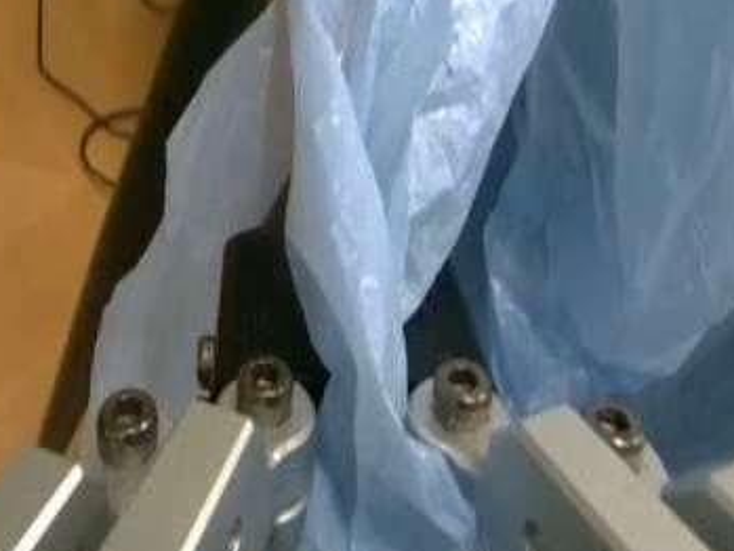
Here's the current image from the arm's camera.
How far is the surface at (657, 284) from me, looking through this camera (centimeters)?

14.6 centimeters

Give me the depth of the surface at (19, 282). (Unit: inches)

33.6 inches

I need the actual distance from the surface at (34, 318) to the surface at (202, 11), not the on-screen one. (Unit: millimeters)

602 millimeters

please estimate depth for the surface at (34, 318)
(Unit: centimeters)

84.6 centimeters

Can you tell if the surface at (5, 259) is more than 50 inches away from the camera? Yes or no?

no

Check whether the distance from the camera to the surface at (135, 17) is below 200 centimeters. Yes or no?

yes

